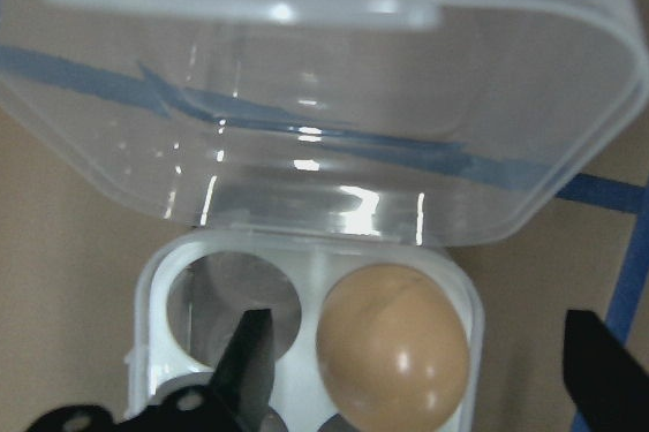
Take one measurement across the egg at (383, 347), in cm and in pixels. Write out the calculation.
Real span: about 4.0 cm
Endpoints: (316, 347), (468, 347)
Span in the image = 468 - 316 = 152 px
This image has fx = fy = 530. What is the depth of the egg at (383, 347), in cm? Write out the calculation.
Depth = focal length * real span / span in the image = 530 * 4.0 / 152 = 13.9 cm
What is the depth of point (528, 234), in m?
0.19
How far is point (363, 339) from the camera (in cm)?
13.1
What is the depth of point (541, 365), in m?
0.19
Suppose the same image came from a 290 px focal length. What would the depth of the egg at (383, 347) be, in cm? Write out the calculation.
Depth = focal length * real span / span in the image = 290 * 4.0 / 152 = 7.6 cm
